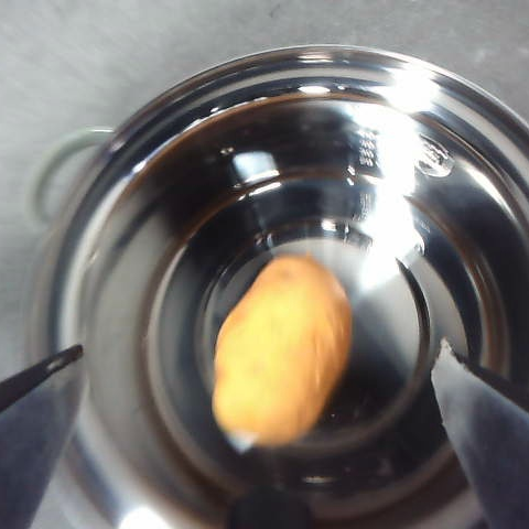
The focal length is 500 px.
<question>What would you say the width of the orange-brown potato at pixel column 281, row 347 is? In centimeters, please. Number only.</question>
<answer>6.3</answer>
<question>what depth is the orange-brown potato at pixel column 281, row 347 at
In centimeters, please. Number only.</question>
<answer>22.5</answer>
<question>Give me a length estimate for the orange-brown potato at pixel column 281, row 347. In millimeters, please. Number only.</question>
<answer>93</answer>
